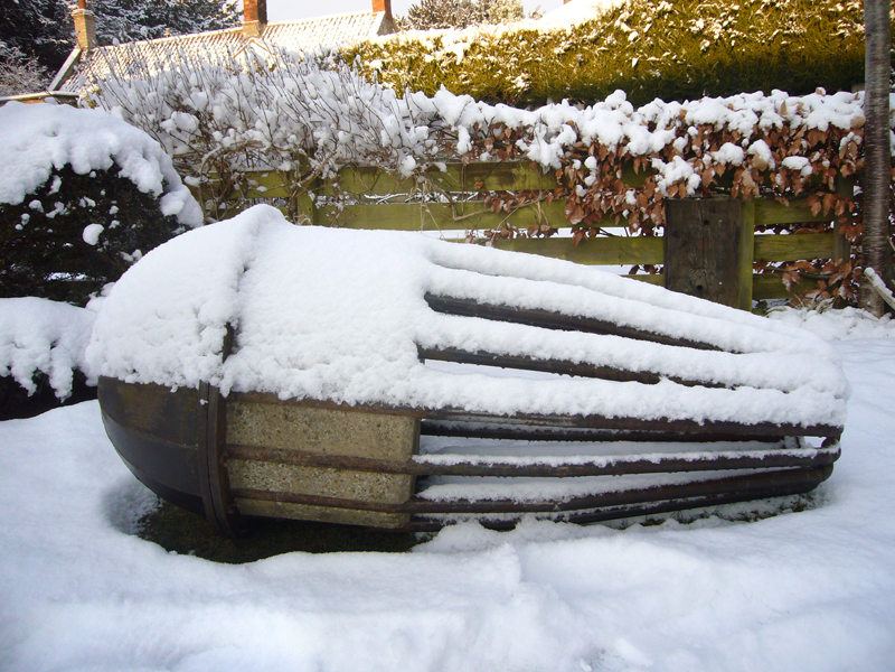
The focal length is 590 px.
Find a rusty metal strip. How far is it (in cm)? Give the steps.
Position in the image: (544, 466)
Endpoints: (231, 457), (839, 453)
Size in pixels = sqrt((839 - 231)^2 + (457 - 453)^2) = 608 px
Physical size: about 160.0 cm
Depth = focal length * physical size / size in pixels = 590 * 160.0 / 608 = 155.3 cm
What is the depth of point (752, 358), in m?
1.65
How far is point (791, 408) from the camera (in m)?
1.62
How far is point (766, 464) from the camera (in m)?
1.66
